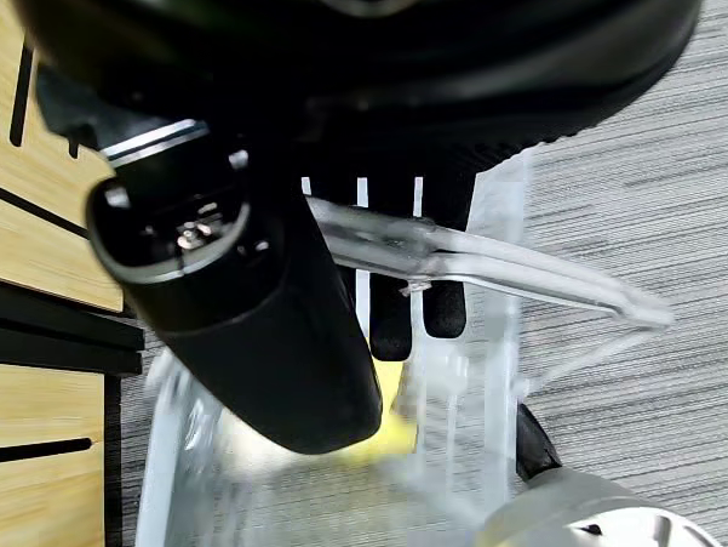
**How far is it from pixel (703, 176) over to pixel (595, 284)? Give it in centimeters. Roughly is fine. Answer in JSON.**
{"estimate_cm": 81}

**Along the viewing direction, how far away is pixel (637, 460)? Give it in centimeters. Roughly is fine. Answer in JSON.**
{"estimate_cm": 55}

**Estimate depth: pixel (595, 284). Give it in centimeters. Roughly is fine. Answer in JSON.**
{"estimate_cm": 11}

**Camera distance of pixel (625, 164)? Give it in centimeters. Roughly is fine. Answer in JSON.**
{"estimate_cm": 70}

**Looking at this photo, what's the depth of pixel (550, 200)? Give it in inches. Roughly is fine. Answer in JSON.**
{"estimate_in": 27}

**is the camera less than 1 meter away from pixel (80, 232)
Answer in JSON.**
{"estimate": true}

